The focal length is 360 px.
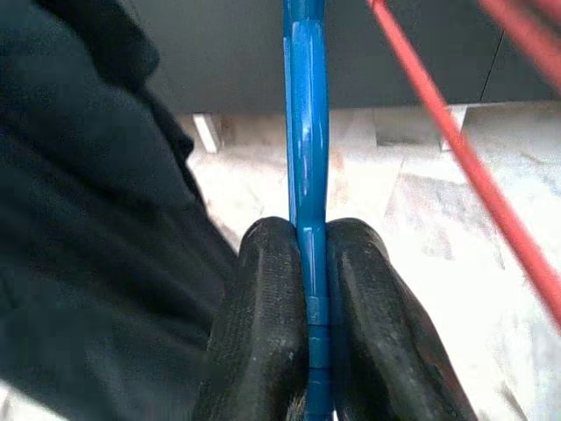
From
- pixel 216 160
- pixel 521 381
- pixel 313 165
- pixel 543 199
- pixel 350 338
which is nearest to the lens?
pixel 350 338

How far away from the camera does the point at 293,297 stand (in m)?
0.063

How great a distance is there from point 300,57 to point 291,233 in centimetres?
4.8

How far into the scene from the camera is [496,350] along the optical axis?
0.677m

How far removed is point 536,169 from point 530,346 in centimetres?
46.9

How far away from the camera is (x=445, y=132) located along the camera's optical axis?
0.128 metres

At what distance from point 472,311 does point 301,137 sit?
2.552 feet

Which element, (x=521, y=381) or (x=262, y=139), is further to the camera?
(x=262, y=139)

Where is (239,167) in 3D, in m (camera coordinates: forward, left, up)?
(1.077, 0.141, 0.129)

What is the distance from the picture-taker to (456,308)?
2.413 feet

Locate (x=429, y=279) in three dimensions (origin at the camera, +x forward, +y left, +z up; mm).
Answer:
(781, -320, -156)

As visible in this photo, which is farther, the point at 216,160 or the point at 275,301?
the point at 216,160

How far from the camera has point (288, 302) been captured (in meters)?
0.062

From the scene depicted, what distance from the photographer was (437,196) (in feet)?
2.975

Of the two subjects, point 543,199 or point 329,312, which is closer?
point 329,312

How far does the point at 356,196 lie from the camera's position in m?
0.945

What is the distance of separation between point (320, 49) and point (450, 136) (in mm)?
61

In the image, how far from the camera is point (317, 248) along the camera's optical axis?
0.275ft

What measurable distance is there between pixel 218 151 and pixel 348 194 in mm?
449

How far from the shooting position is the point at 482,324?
70.9 centimetres

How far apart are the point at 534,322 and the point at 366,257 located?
0.817 meters

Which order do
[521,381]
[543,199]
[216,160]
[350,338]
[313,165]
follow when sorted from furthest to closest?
[216,160] → [543,199] → [521,381] → [313,165] → [350,338]

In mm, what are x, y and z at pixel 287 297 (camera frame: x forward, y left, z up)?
(63, 0, -16)
